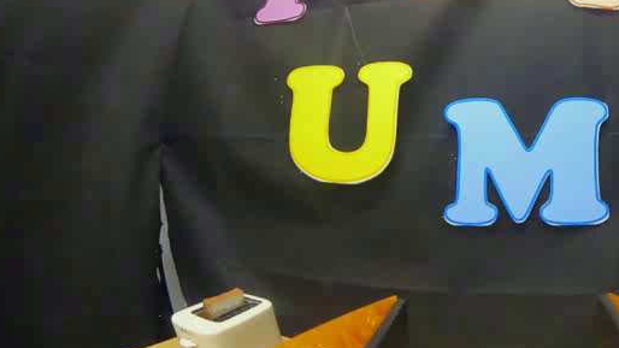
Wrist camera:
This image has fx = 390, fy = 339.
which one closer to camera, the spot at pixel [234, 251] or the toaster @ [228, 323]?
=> The toaster @ [228, 323].
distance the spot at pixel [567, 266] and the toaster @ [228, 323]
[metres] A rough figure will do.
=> 0.62 metres.
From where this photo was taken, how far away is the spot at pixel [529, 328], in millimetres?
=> 619 millimetres.
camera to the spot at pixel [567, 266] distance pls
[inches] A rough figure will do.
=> 23 inches.
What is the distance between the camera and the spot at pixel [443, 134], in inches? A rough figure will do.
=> 28 inches.
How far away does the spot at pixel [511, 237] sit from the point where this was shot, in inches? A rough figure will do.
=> 25 inches.
